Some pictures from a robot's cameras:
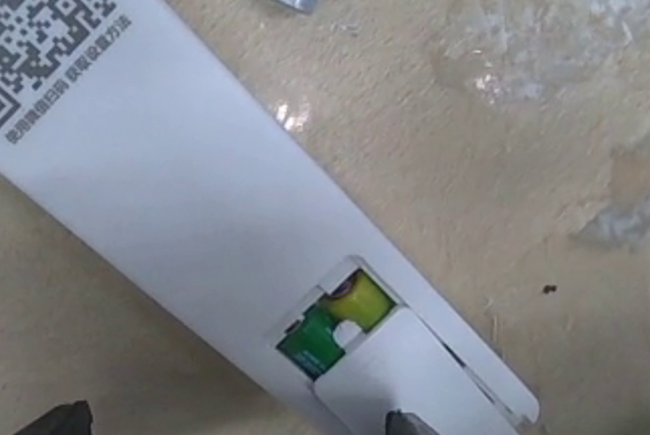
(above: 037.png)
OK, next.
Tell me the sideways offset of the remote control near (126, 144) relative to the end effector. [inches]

0.6 inches left.

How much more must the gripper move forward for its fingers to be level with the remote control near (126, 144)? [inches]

0.6 inches.

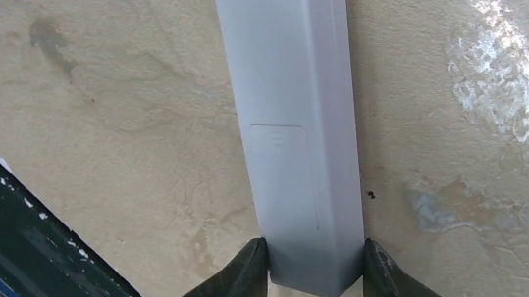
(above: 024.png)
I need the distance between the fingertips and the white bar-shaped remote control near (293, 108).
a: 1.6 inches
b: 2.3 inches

b

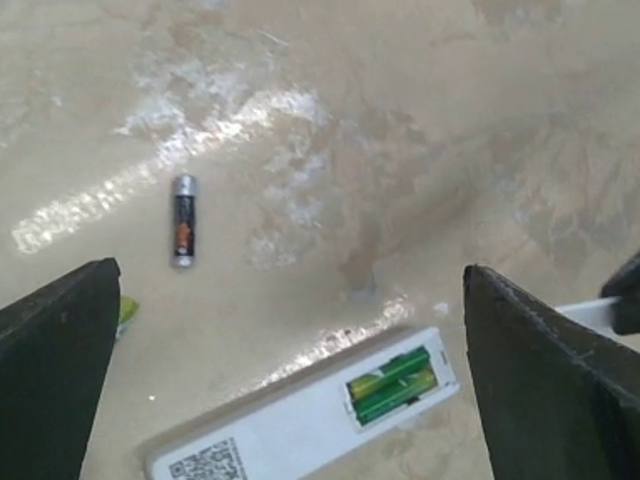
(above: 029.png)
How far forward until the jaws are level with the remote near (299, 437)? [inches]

0.9 inches.

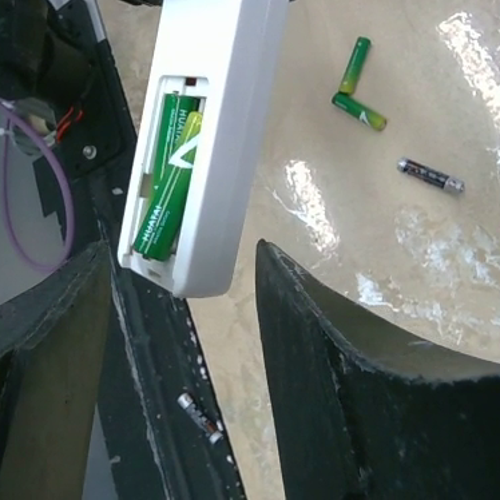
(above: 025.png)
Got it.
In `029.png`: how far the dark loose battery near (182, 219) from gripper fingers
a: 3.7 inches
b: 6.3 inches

b

